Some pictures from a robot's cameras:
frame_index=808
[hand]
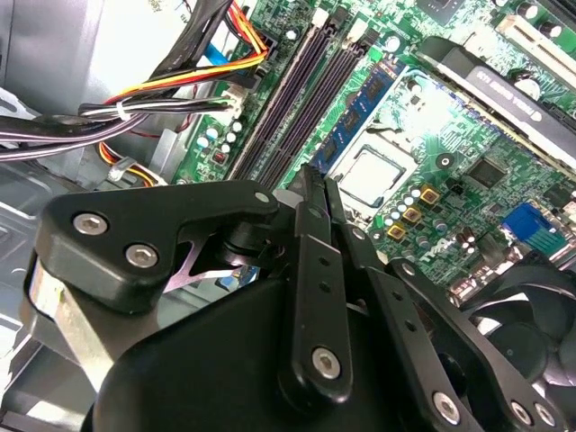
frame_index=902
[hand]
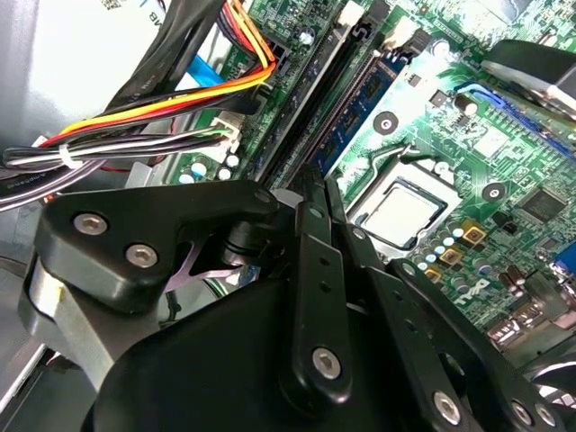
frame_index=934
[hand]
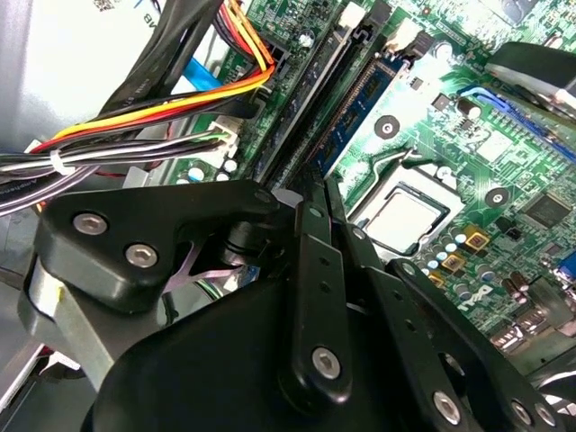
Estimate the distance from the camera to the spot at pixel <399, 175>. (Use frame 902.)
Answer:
The depth is 0.18 m.
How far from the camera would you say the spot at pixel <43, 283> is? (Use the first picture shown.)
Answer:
About 0.08 m from the camera.
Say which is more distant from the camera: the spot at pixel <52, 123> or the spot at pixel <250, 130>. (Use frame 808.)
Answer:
The spot at pixel <250, 130> sits farther back.
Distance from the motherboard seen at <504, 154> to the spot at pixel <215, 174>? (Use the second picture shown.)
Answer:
roughly 0.15 m
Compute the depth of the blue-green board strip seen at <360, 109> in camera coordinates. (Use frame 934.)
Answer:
0.16 m from the camera.
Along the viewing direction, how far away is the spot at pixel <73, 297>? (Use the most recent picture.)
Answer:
I'd estimate 0.07 m.
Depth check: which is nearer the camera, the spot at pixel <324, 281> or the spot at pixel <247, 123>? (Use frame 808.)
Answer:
the spot at pixel <324, 281>
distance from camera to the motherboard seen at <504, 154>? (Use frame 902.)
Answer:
Depth: 0.18 m.
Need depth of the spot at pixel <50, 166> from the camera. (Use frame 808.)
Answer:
Around 0.22 m.
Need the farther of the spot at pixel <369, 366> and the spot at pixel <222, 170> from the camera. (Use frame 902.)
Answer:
The spot at pixel <222, 170> lies farther out.
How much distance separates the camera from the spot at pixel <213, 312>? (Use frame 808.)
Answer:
Around 0.07 m.
